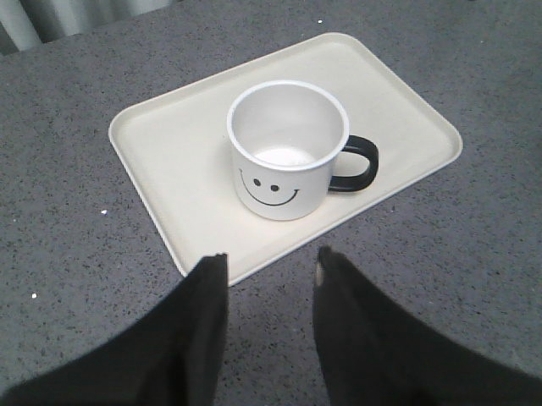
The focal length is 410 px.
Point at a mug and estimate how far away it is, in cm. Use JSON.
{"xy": [289, 128], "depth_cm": 38.1}
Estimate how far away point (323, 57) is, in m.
0.49
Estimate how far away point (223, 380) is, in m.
0.30
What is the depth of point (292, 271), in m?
0.34
